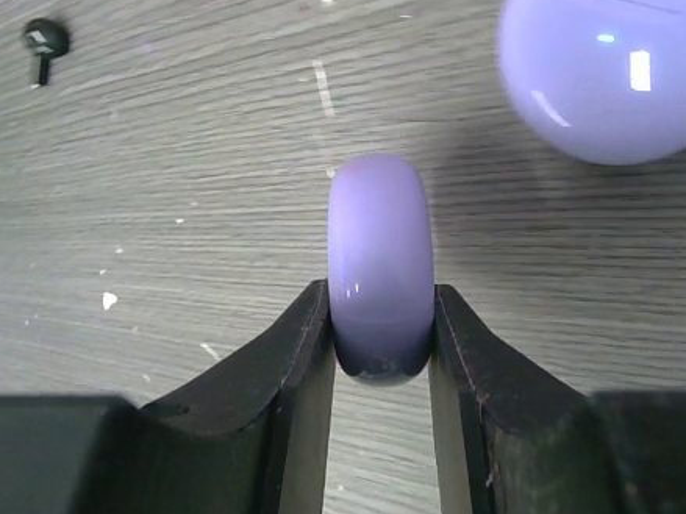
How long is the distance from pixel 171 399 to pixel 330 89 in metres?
0.11

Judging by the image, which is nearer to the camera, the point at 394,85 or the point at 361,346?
the point at 361,346

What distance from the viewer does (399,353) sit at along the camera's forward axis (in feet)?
0.37

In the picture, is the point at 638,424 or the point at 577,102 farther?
the point at 577,102

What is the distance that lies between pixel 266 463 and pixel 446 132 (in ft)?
0.35

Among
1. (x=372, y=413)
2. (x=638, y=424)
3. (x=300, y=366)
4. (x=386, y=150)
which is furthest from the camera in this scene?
(x=372, y=413)

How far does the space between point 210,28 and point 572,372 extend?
152 mm

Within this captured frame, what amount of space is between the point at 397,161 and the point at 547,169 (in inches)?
1.70

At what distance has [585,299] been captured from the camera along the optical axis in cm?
14.4

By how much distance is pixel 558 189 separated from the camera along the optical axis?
141 mm

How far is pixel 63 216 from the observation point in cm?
28.3

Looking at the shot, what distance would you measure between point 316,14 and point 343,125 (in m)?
0.03

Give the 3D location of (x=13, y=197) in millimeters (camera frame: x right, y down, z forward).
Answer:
(-159, -29, 307)

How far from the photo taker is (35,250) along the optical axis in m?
0.30

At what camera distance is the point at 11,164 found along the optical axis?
0.30 m

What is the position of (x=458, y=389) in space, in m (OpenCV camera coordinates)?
(0.016, 0.018, 0.083)

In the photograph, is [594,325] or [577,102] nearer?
[577,102]

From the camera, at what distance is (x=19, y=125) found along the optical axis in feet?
0.94

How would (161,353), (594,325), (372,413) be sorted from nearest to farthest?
(594,325), (372,413), (161,353)

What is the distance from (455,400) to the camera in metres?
0.08

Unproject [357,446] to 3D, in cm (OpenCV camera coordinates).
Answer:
(0.5, 6.1, 20.3)

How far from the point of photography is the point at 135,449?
0.145 ft

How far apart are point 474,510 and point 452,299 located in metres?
0.07
